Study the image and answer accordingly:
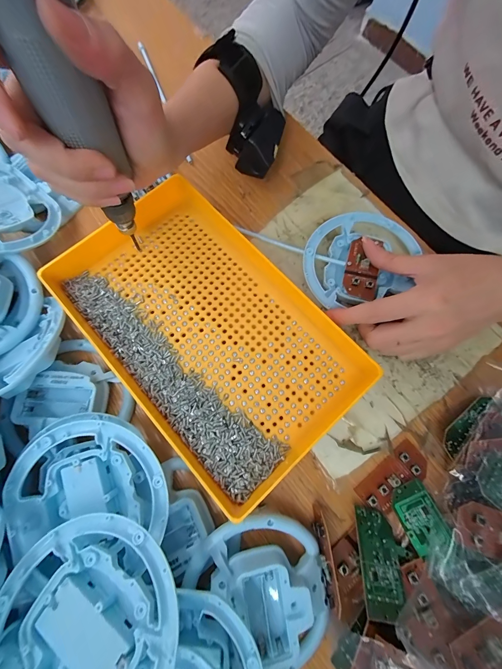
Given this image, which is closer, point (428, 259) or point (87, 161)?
point (87, 161)

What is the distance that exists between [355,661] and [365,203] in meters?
0.361

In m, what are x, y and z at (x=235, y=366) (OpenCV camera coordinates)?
(-0.013, 0.027, 0.239)

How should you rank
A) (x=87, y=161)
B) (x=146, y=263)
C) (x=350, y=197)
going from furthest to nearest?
(x=350, y=197), (x=146, y=263), (x=87, y=161)

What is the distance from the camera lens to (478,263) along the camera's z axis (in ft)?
0.717

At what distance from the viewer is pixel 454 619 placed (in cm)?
18.4

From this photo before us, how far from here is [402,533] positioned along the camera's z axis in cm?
21.6

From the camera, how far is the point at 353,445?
233mm

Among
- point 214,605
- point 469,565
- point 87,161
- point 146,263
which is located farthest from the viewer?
point 146,263

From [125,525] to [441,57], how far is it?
0.437 m

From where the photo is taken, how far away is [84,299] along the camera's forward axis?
0.812ft

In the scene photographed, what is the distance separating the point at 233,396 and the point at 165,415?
54mm

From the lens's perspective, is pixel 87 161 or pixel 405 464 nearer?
pixel 87 161

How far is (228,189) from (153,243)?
0.101 meters

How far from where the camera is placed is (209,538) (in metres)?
0.199

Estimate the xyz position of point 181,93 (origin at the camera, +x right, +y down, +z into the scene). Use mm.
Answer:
(-51, -179, 214)

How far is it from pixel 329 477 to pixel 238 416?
0.087 metres

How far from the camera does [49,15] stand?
0.096 m

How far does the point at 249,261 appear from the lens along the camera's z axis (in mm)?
265

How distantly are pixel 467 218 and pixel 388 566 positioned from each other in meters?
0.312

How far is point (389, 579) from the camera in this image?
0.626 feet

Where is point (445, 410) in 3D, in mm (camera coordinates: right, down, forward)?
(164, 65, 243)
